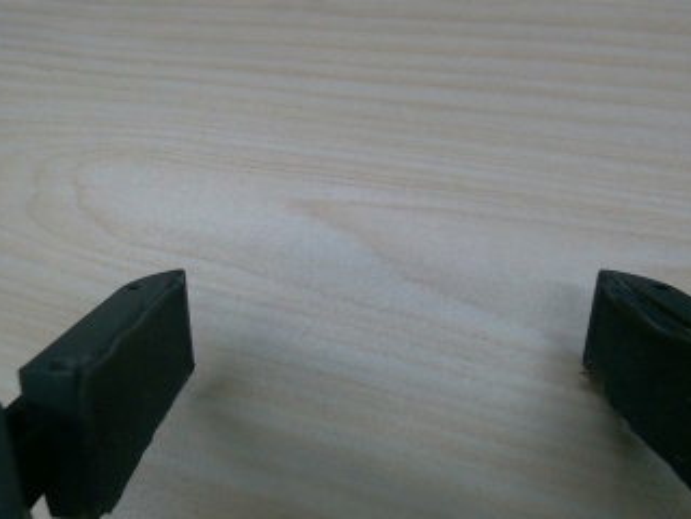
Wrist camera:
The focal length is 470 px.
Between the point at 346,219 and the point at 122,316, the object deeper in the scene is the point at 346,219.
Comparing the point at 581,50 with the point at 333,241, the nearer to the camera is the point at 333,241.
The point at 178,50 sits 165 mm from the camera.
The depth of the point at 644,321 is 70 mm.
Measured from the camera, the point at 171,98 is 154 mm away.
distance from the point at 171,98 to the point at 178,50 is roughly 24 mm
